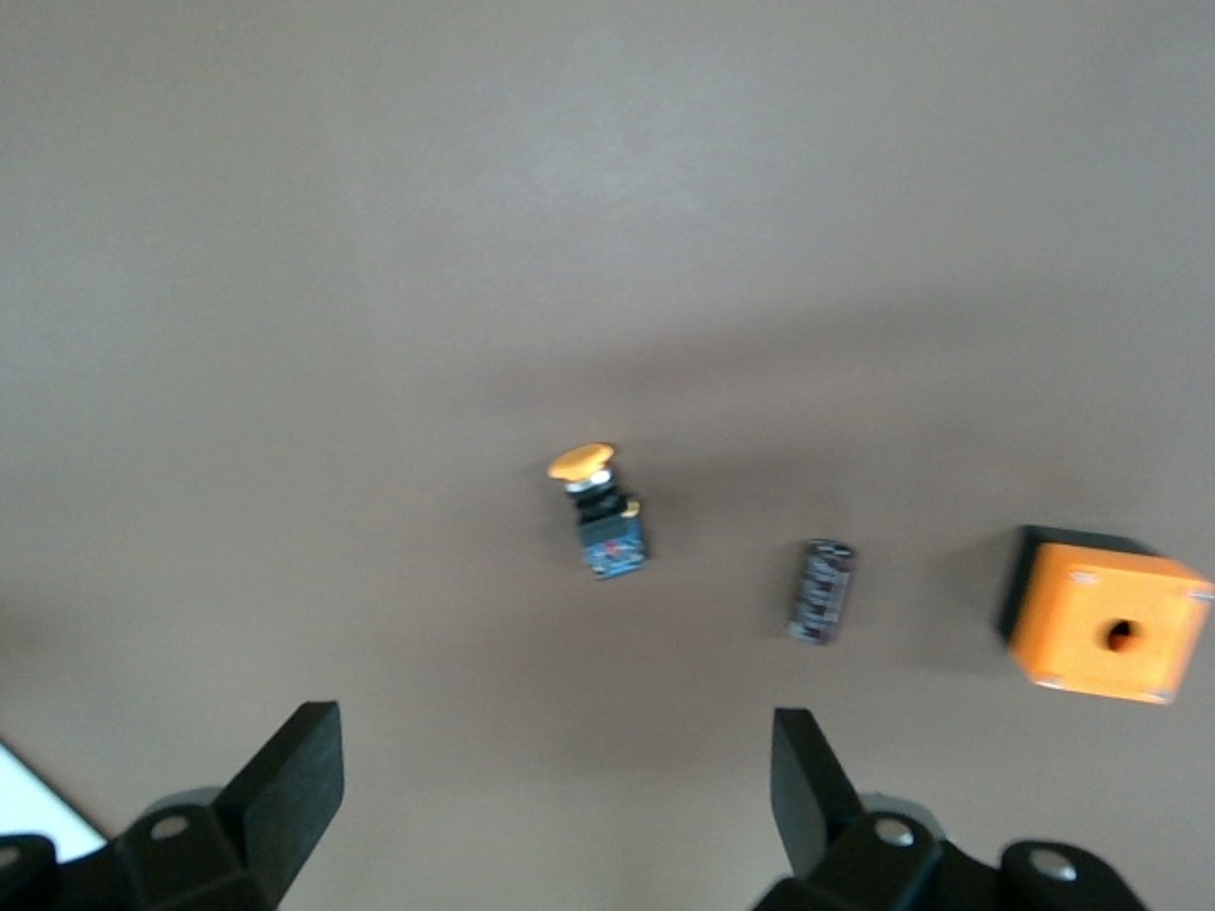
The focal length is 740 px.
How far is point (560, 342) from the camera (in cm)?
44.9
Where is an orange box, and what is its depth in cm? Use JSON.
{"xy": [1107, 619], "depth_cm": 40.4}
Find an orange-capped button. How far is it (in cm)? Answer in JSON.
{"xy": [600, 509], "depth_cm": 44.9}
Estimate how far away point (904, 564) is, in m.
0.471
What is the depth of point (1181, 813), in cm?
50.6
